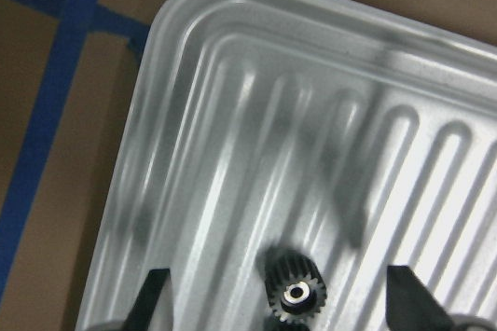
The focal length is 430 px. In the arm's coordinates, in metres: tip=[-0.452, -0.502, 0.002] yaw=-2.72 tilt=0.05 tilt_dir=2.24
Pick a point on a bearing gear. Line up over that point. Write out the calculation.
Bearing gear: pixel (295, 288)
Spot straight below the gripper: (277, 283)
Gap right in the image ≈ 0.007 m
Gap up in the image ≈ -0.002 m
Image right, in the arm's axes = (cos(yaw), sin(yaw)) = (cos(-2.72), sin(-2.72)) = (-0.912, -0.409)
Image up, in the arm's axes = (-sin(yaw), cos(yaw)) = (0.409, -0.912)
Move = gap right × image right + gap up × image up = 0.007 × (-0.912, -0.409) + (-0.002) × (0.409, -0.912) = (-0.007, -0.001) m
New position = tip + move = (-0.452, -0.502) + (-0.007, -0.001) = (-0.459, -0.503) m
Length of the move = √((-0.007)² + (-0.001)²) = 0.007 m
Lined up before moving (within 0.02 m)? 0.007 < 0.02, so yes
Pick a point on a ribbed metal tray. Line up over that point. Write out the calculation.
Ribbed metal tray: pixel (178, 6)
Spot straight below the gripper: (277, 283)
Gap right in the image ≈ -0.030 m
Gap up in the image ≈ 0.099 m
Image right, in the arm's axes = (cos(yaw), sin(yaw)) = (cos(-2.72), sin(-2.72)) = (-0.912, -0.409)
Image up, in the arm's axes = (-sin(yaw), cos(yaw)) = (0.409, -0.912)
Move = gap right × image right + gap up × image up = -0.030 × (-0.912, -0.409) + 0.099 × (0.409, -0.912) = (0.068, -0.078) m
New position = tip + move = (-0.452, -0.502) + (0.068, -0.078) = (-0.384, -0.580) m
Length of the move = √(0.068² + (-0.078)²) = 0.103 m
Lined up before moving (within 0.02 m)? 0.103 ≥ 0.02, so no
